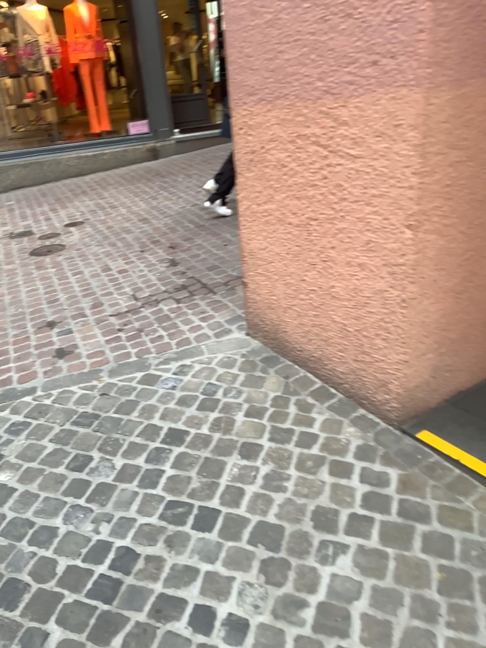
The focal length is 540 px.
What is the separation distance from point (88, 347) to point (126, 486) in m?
1.07

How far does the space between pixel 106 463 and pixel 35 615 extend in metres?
0.58

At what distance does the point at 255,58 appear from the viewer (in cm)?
202

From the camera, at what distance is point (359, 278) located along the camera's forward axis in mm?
1918

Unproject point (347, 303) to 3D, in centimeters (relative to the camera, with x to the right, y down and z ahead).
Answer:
(39, -5, 201)

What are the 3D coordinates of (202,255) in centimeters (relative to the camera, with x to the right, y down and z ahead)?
(-28, -44, 386)

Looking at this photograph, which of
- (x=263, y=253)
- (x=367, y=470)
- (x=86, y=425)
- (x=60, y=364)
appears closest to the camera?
(x=367, y=470)

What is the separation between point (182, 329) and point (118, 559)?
1.37m

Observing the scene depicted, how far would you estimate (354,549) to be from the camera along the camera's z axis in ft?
5.19

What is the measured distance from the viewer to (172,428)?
2133mm

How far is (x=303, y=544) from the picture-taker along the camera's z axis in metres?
1.61

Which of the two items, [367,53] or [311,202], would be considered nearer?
[367,53]

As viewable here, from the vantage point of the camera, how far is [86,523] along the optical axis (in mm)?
1761

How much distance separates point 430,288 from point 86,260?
293 cm

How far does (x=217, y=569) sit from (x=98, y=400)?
1028mm

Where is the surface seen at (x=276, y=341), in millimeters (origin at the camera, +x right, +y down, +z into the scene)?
(158, 116, 2498)

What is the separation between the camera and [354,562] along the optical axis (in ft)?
5.08

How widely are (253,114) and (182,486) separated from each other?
1444 millimetres

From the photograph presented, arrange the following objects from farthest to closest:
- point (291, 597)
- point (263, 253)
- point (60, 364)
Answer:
point (60, 364), point (263, 253), point (291, 597)

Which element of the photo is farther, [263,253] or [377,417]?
[263,253]

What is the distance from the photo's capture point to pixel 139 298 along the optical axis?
3.28m

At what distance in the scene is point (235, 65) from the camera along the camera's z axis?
7.02 feet

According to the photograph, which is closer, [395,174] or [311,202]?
[395,174]
